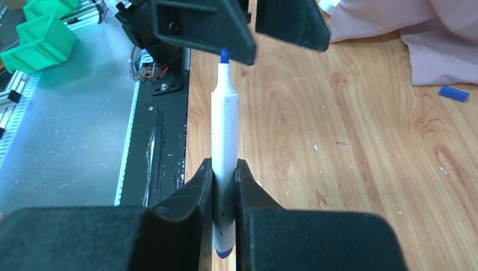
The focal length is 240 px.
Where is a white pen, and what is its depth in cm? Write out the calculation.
Pixel: (224, 100)
Endpoints: (212, 153), (237, 153)
Apparent size = 237 - 212 = 25 px
Actual size ≈ 1.2 cm
Depth = focal length * actual size / apparent size = 240 * 1.2 / 25 = 11.5 cm
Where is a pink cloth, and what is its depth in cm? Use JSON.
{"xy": [448, 19], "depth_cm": 31.9}
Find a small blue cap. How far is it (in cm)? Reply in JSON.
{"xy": [224, 53], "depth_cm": 10.6}
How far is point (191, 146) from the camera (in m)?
0.418
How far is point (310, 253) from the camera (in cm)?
3.0
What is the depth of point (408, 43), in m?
0.366
